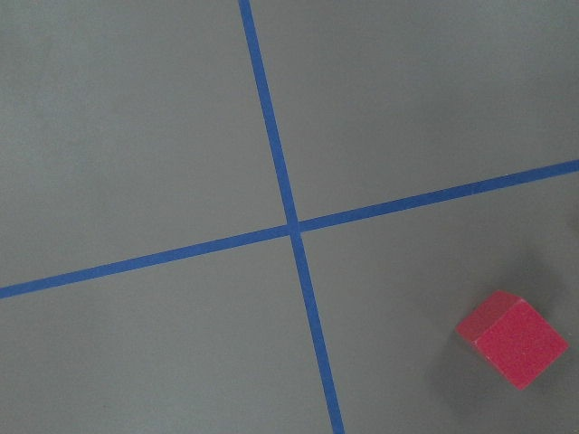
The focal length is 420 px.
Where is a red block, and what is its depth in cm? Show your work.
Pixel: (505, 329)
Edge pixels: (489, 360), (537, 312)
Span in the image = √((537 - 489)² + (360 - 312)²) = 68 px
True span ≈ 5.0 cm
Distance = focal length × true span / span in the image = 420 × 5.0 / 68 = 30.9 cm
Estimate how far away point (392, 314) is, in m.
0.365
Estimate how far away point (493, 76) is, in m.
0.364
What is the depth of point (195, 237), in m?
0.381
